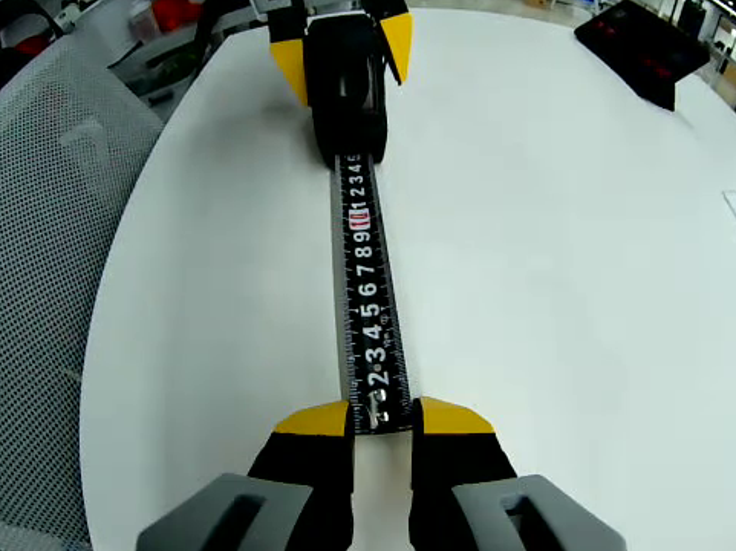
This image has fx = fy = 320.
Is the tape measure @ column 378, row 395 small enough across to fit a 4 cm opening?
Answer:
Yes
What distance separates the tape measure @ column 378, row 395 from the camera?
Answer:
11.7 cm
